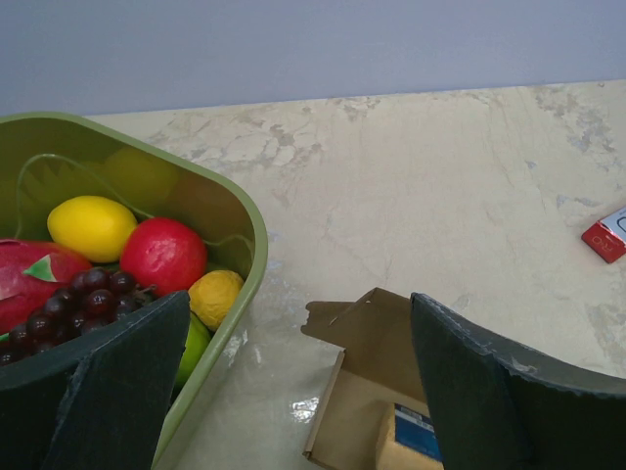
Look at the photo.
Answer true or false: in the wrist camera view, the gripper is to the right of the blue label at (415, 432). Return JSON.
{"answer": "false"}
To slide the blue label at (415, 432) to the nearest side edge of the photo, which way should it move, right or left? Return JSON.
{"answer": "right"}
